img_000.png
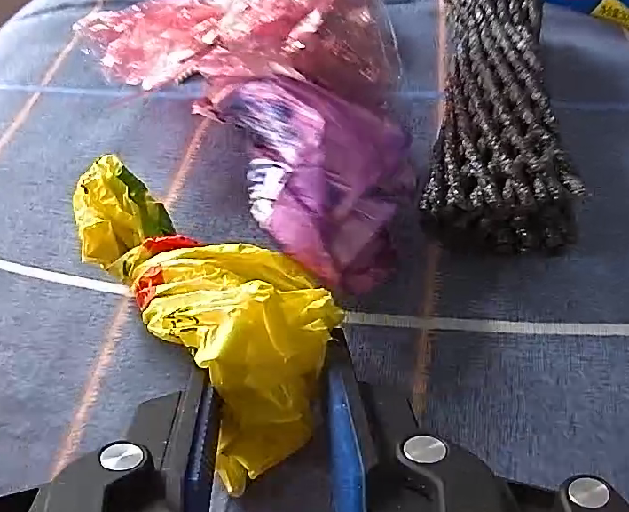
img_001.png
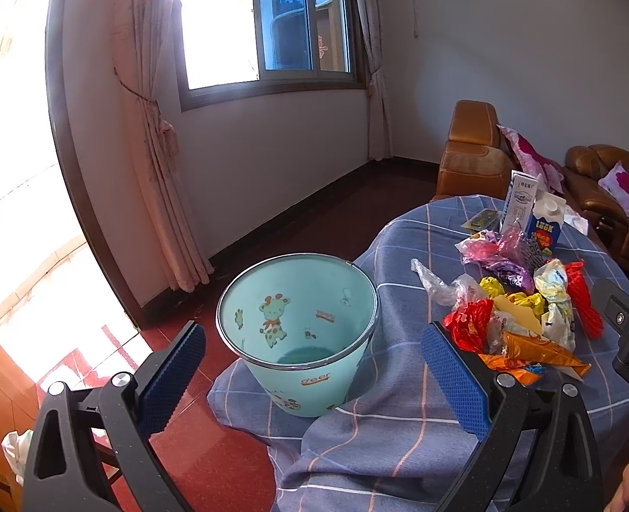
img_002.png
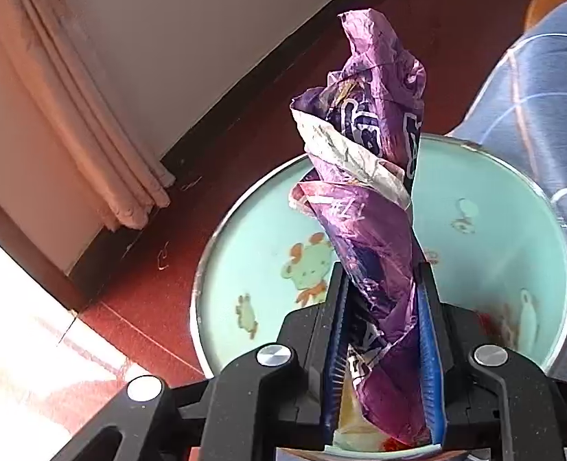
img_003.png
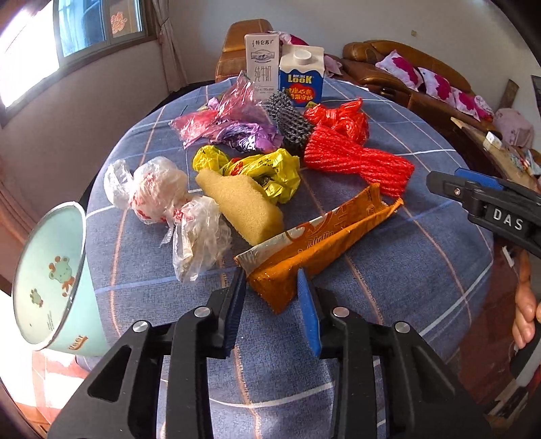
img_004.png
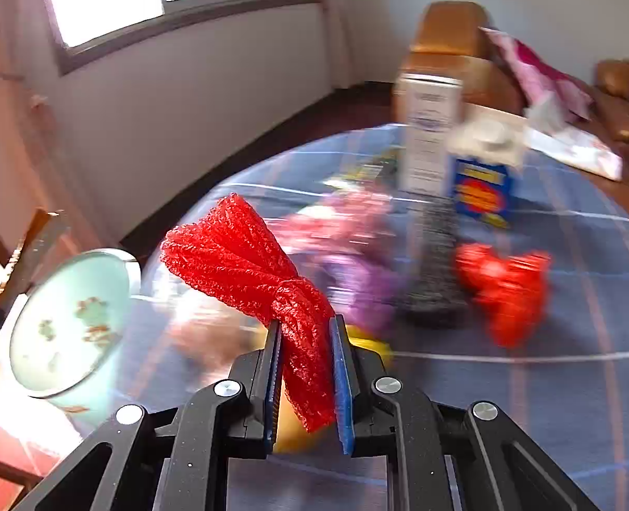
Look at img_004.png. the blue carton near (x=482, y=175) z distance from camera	0.28 meters
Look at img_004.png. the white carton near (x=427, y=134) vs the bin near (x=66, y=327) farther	the bin
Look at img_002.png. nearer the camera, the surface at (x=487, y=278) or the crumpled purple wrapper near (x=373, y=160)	the crumpled purple wrapper near (x=373, y=160)
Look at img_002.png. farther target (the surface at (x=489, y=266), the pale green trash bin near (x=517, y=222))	the surface at (x=489, y=266)
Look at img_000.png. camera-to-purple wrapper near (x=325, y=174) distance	0.13 meters
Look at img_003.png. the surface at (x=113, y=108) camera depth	1.10 meters
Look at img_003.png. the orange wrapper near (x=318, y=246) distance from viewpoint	0.13 meters
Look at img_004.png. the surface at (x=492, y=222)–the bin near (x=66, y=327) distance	0.58 meters
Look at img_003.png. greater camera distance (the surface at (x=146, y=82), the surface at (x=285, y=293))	the surface at (x=146, y=82)
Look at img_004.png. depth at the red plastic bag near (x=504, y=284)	0.20 meters
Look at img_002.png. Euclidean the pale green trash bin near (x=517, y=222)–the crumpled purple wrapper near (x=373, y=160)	0.18 meters
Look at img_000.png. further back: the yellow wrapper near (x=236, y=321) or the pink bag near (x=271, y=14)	the pink bag
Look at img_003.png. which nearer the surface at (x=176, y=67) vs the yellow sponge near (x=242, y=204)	the yellow sponge near (x=242, y=204)
